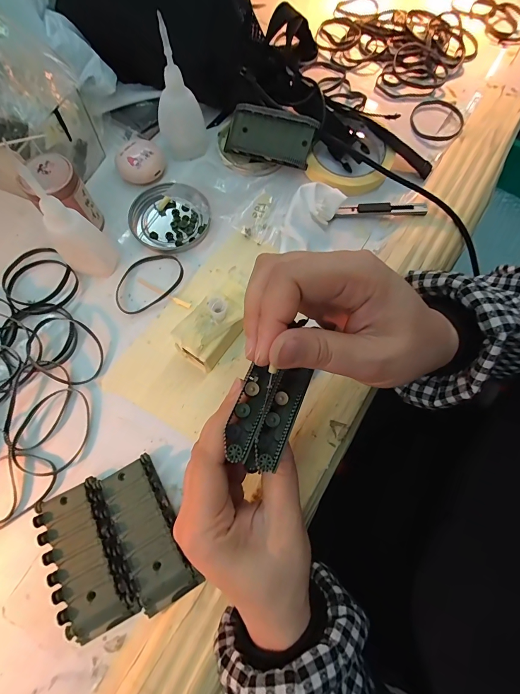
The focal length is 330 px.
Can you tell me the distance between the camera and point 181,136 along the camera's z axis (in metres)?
0.341

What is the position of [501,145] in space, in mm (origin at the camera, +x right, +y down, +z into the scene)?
(272, -226, 374)

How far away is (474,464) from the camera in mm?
288

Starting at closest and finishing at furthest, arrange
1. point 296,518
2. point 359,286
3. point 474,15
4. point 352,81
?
1. point 359,286
2. point 296,518
3. point 352,81
4. point 474,15

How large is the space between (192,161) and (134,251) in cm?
12.8

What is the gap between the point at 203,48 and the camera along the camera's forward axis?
325mm

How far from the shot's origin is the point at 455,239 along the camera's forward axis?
1.110 ft

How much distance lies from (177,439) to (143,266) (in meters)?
0.167

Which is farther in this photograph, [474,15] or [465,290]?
[474,15]

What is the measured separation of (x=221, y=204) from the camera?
0.328 meters

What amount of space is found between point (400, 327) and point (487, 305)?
0.235 feet

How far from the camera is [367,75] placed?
0.421 m

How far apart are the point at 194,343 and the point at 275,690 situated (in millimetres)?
206

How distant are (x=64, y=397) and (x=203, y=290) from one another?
14.9cm

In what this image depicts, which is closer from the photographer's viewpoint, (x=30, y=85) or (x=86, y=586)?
(x=86, y=586)

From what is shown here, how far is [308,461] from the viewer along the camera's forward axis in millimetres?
268

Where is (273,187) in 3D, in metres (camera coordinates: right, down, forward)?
(0.014, -0.166, 0.347)

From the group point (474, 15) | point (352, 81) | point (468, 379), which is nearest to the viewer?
point (468, 379)

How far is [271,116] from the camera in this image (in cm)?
33.3

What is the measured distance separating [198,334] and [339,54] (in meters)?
0.424

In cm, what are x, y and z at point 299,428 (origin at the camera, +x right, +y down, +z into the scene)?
(3.3, 6.7, 27.6)

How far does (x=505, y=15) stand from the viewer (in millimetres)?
466

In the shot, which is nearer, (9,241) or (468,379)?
(468,379)
